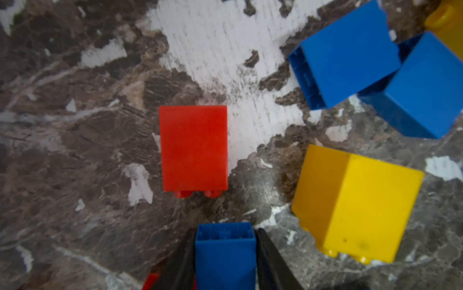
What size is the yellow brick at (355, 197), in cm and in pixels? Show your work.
Real size ≈ 3.8 cm
Edges: (341, 252), (366, 157)
Apparent size = √((366 - 341)² + (252 - 157)²) = 98 px
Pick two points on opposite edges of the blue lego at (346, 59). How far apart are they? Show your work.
Real size ≈ 3.2 cm
Edges: (328, 26), (363, 88)
Apparent size = √((363 - 328)² + (88 - 26)²) = 71 px
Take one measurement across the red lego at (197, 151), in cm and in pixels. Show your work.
Real size ≈ 3.1 cm
Edges: (161, 152), (227, 151)
Apparent size = √((227 - 161)² + (152 - 151)²) = 66 px
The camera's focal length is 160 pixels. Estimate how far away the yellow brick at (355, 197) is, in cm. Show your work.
Distance from the camera = focal length · real size / apparent size = 160 · 3.8 / 98 = 6.2 cm
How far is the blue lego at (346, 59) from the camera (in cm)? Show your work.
Distance from the camera = focal length · real size / apparent size = 160 · 3.2 / 71 = 7.2 cm
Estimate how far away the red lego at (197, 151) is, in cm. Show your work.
Distance from the camera = focal length · real size / apparent size = 160 · 3.1 / 66 = 7.5 cm
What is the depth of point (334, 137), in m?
0.094
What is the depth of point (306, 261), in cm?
10.3
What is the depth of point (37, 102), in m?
0.087
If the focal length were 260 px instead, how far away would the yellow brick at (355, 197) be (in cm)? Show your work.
Distance from the camera = focal length · real size / apparent size = 260 · 3.8 / 98 = 10.1 cm
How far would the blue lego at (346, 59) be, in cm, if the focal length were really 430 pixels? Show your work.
Distance from the camera = focal length · real size / apparent size = 430 · 3.2 / 71 = 19.4 cm
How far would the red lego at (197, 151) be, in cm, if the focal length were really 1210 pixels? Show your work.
Distance from the camera = focal length · real size / apparent size = 1210 · 3.1 / 66 = 56.8 cm
